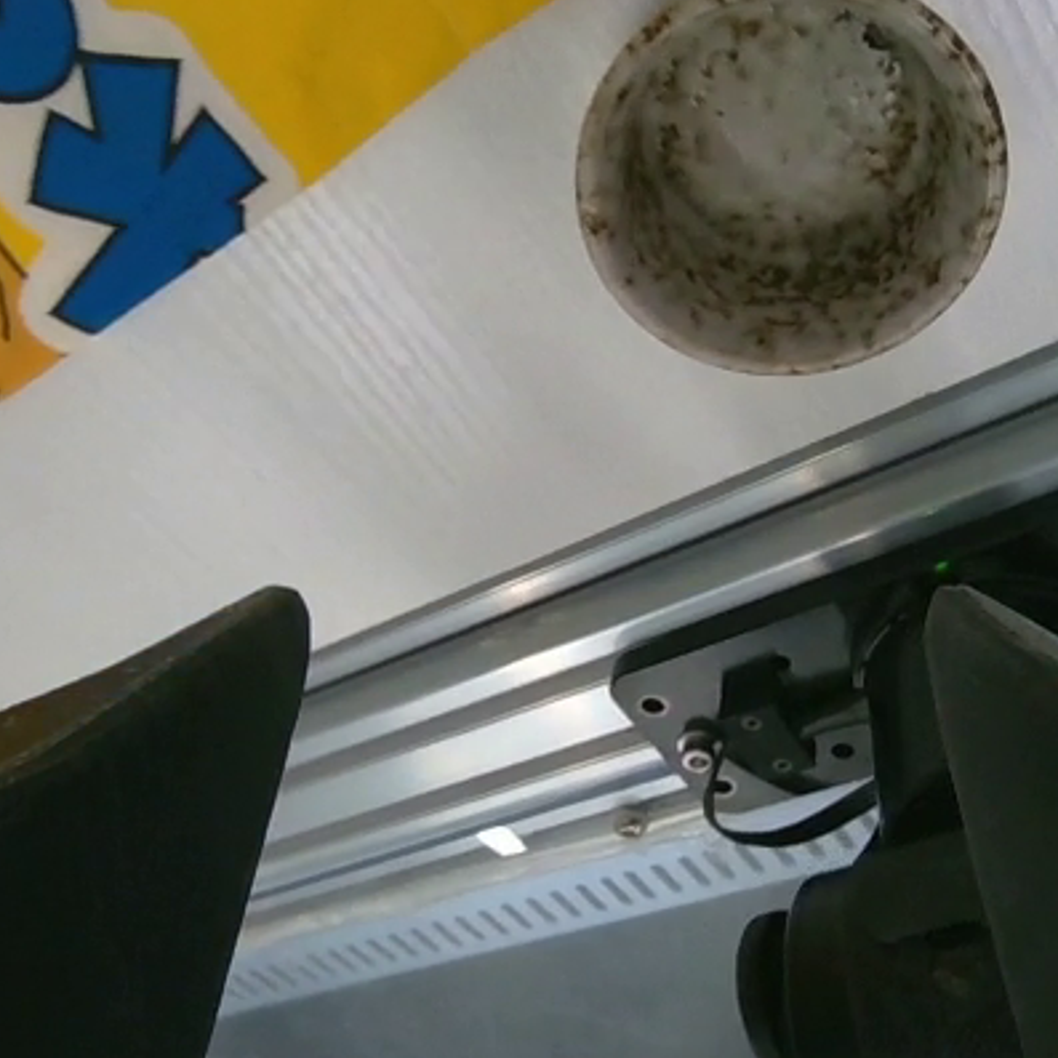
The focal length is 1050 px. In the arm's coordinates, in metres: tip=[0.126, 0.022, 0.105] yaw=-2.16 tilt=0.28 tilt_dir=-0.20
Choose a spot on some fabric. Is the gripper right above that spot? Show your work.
Fabric: at (174, 3)
Going straight down, the gripper lands at: (668, 283)
Error right in the picture ≈ -0.099 m
Error up in the picture ≈ 0.056 m
Picture right, in the arm's axes = (cos(yaw), sin(yaw)) = (cos(-2.16), sin(-2.16)) = (-0.556, -0.831)
Picture up, in the arm's axes = (-sin(yaw), cos(yaw)) = (0.831, -0.556)
Move = error right * picture right + error up * picture up = -0.099 * (-0.556, -0.831) + 0.056 * (0.831, -0.556) = (0.102, 0.051) m
New position = tip + move = (0.126, 0.022) + (0.102, 0.051) = (0.228, 0.073) m
Distance to move = sqrt(0.102^2 + 0.051^2) = 0.114 m
Lined up (within 0.02 m)? 0.114 >= 0.02, so no
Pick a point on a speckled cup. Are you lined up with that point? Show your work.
Speckled cup: at (790, 174)
Going straight down, the gripper lands at: (668, 283)
Error right in the picture ≈ 0.024 m
Error up in the picture ≈ 0.028 m
Picture right, in the arm's axes = (cos(yaw), sin(yaw)) = (cos(-2.16), sin(-2.16)) = (-0.556, -0.831)
Picture up, in the arm's axes = (-sin(yaw), cos(yaw)) = (0.831, -0.556)
Move = error right * picture right + error up * picture up = 0.024 * (-0.556, -0.831) + 0.028 * (0.831, -0.556) = (0.010, -0.036) m
New position = tip + move = (0.126, 0.022) + (0.010, -0.036) = (0.136, -0.014) m
Distance to move = sqrt(0.010^2 + (-0.036)^2) = 0.037 m
Lined up (within 0.02 m)? 0.037 >= 0.02, so no
